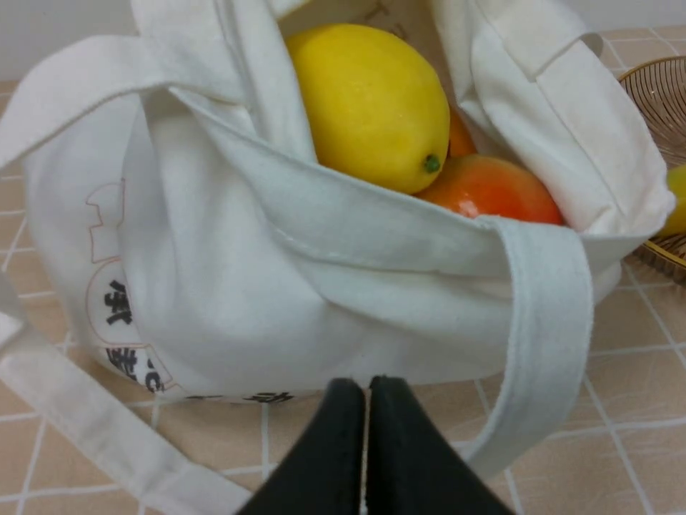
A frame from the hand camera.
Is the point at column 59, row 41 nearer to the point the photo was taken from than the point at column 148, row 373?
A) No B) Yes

A)

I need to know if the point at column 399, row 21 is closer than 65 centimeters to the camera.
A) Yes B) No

A)

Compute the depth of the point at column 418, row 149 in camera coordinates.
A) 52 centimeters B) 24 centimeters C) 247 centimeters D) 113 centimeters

B)

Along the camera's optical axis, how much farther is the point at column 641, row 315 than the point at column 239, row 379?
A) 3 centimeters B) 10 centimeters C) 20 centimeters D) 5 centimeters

B)

